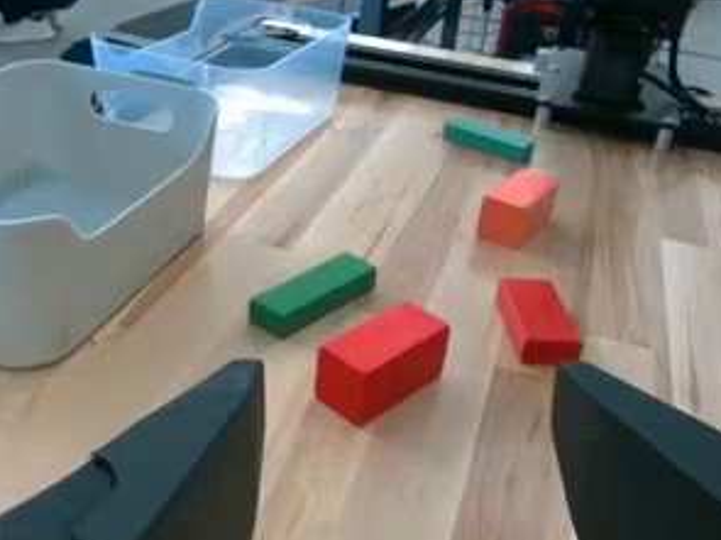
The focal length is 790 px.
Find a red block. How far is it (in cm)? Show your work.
Position in the image: (380, 362)
Endpoints: (322, 399), (442, 320)
Size in pixels = √((442 - 322)² + (399 - 320)²) = 144 px
Actual size ≈ 6.8 cm
Distance from the camera = focal length · actual size / size in pixels = 790 · 6.8 / 144 = 37.3 cm
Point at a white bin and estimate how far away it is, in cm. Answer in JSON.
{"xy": [42, 230], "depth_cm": 32.4}
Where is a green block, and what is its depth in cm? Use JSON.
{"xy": [292, 304], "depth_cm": 40.6}
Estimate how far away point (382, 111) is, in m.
0.708
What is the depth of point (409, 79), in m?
0.760
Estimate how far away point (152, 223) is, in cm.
41.2
